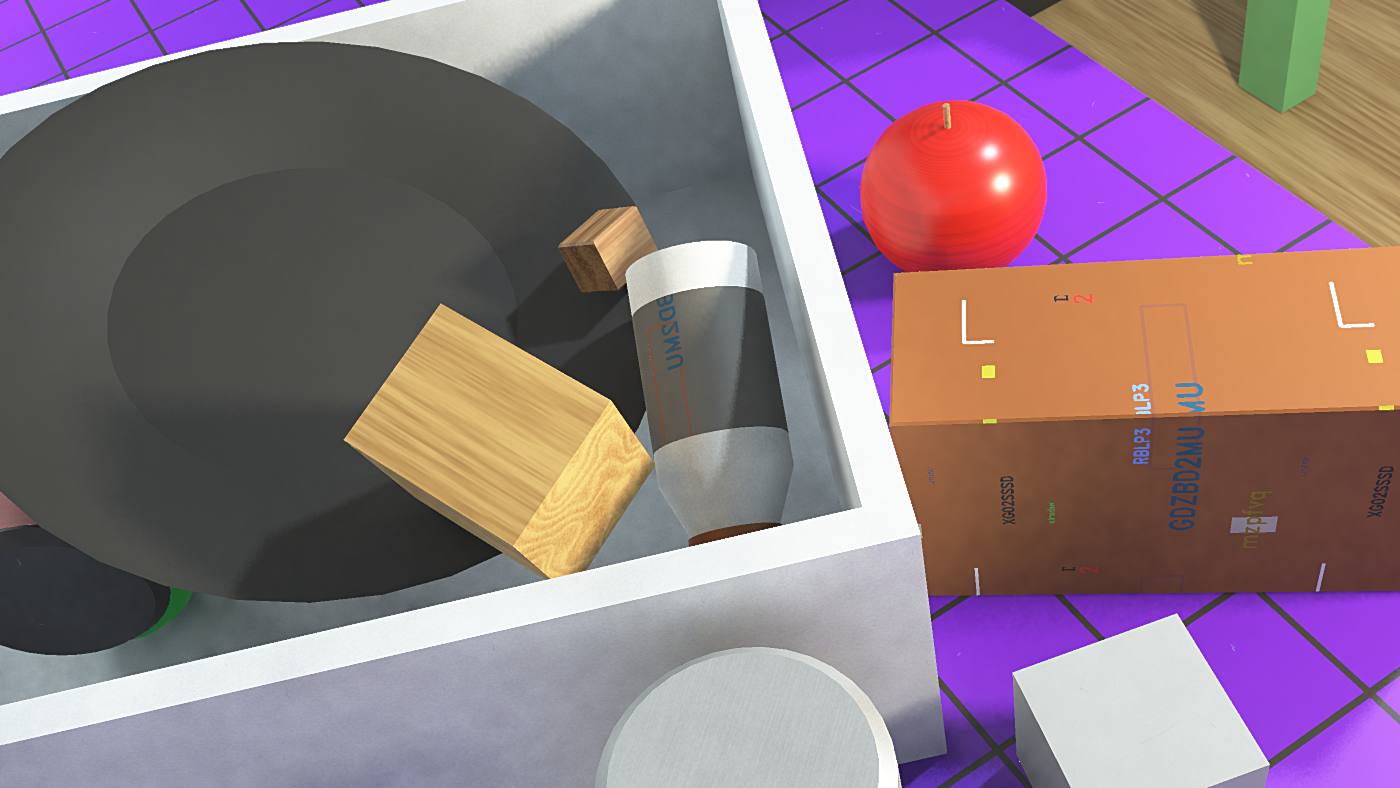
- Out of the block at (503, 446) and the plate at (276, 306), which is closer in?
- The block
- How far would I have to move to get from the spot at pixel (357, 694) to the plate at (276, 306) in a straight line? (Unit: inches) Round it.
- Approx. 6 in
- Which object lies further away from the lens, the spot at pixel (357, 694) or the spot at pixel (6, 146)?
- The spot at pixel (6, 146)
- How much is the distance from the spot at pixel (723, 774) to the bottle at (711, 388)? (Unit: inches) Round it.
- Approx. 5 in
- Depth estimate for the bottle at (711, 388), please. (Unit: inches) Round it.
- Approx. 18 in
